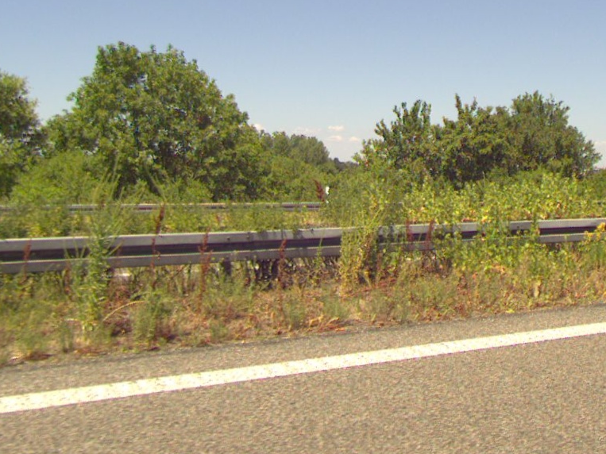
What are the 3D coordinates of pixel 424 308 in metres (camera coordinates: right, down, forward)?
(1.19, 0.75, 7.64)

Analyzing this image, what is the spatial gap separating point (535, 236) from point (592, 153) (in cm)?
3760

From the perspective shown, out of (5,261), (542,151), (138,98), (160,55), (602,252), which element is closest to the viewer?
(5,261)

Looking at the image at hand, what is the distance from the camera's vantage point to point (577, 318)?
7292 millimetres

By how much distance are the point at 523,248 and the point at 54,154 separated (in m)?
27.1

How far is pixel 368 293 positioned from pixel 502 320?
160cm

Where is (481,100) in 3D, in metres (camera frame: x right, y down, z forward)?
(9.56, -6.47, 40.79)

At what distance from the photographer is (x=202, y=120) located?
34.0 meters

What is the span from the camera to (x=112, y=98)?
33339 millimetres

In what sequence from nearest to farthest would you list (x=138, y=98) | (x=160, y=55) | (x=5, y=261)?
(x=5, y=261) → (x=138, y=98) → (x=160, y=55)

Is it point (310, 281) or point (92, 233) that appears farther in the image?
point (310, 281)

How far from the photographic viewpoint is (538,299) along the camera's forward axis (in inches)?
324

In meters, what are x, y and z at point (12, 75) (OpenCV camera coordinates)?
(-12.15, -6.13, 33.35)

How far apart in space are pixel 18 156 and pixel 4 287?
30302mm

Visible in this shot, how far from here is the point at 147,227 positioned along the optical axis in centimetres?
836

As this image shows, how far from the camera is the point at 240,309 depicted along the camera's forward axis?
301 inches

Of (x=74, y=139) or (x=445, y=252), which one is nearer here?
(x=445, y=252)

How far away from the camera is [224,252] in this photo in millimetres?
8206

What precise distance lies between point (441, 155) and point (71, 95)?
17663 millimetres

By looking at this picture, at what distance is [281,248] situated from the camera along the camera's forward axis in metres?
8.53

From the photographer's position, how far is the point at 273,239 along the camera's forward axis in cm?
740

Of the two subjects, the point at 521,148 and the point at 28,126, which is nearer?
the point at 28,126

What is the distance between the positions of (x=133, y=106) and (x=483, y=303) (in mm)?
27676
